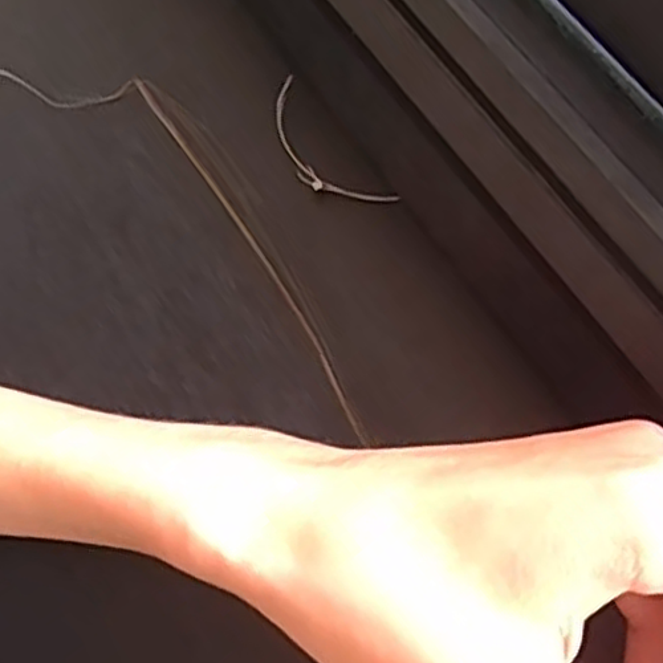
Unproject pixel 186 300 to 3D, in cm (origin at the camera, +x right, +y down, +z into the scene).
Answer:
(-5.1, -1.1, 29.2)

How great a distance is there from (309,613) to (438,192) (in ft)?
0.47

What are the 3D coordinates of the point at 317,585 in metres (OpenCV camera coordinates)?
(-0.003, 0.051, 0.171)

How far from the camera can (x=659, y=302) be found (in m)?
0.21

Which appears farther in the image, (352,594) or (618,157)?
(618,157)

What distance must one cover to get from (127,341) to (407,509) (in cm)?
14.8

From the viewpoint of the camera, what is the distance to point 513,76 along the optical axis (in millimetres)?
221

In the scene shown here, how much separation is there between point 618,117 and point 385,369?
104mm

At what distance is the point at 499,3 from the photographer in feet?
0.77

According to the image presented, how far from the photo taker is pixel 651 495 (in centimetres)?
15.5

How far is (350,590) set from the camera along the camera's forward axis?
0.550 ft

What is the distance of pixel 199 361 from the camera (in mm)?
285

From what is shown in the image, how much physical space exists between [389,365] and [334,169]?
0.07 metres

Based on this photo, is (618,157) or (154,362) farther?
(154,362)

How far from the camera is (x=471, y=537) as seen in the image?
0.17 meters

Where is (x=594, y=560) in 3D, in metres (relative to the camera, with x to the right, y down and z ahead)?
(0.049, 0.042, 0.155)

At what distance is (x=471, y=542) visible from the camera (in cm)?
16.4

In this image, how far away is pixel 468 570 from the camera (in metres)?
0.16

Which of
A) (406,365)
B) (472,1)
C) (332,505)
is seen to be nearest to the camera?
(332,505)

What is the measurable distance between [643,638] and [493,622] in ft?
0.24

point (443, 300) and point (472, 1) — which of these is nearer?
point (472, 1)

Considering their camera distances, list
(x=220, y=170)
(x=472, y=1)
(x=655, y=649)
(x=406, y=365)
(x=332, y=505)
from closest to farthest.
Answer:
(x=332, y=505) < (x=655, y=649) < (x=472, y=1) < (x=406, y=365) < (x=220, y=170)
